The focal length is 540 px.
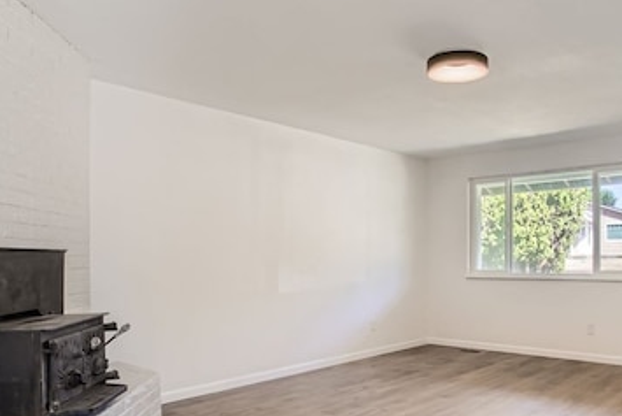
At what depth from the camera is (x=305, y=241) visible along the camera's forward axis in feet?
17.0

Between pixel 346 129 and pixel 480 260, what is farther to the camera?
pixel 480 260

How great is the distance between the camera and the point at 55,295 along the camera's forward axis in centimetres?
312

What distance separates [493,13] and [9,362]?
2.66 m

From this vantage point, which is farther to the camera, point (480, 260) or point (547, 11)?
point (480, 260)

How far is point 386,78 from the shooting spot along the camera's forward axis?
12.1ft

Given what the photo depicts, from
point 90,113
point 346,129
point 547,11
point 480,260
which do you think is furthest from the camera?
point 480,260

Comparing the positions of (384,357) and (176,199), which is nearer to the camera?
(176,199)

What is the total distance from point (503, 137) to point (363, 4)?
316 cm

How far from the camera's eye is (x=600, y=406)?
11.6 feet

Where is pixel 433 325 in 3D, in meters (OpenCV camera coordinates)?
(1.56, 1.48, 6.53)

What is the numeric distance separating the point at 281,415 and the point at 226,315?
111 cm

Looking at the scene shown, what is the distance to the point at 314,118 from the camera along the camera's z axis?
15.8 feet

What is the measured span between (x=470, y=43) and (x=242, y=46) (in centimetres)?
130

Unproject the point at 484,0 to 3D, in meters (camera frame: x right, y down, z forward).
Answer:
(0.83, -0.98, 2.57)

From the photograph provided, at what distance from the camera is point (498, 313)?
232 inches

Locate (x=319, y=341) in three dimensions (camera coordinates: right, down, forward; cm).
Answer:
(10, 131, 522)

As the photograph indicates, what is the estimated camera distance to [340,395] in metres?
4.11

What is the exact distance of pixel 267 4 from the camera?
2756 millimetres

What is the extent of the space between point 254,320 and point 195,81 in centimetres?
199

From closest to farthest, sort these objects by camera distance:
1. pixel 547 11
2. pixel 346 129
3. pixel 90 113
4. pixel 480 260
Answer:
1. pixel 547 11
2. pixel 90 113
3. pixel 346 129
4. pixel 480 260

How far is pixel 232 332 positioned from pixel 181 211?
1075 millimetres

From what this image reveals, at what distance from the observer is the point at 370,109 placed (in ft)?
14.7
